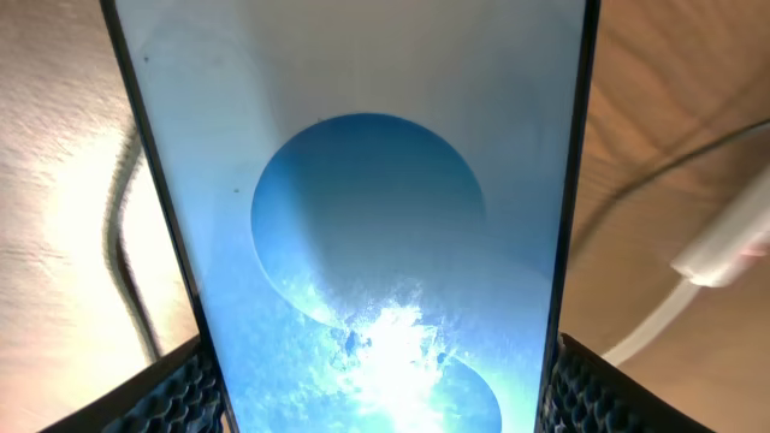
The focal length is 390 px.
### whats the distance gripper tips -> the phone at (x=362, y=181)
4.9 cm

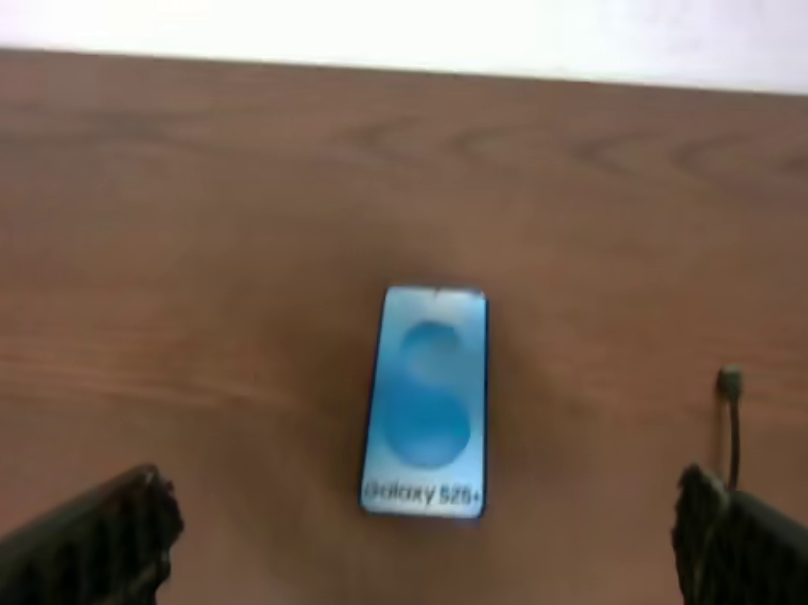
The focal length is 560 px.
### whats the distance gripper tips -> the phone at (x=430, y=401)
25.6 cm

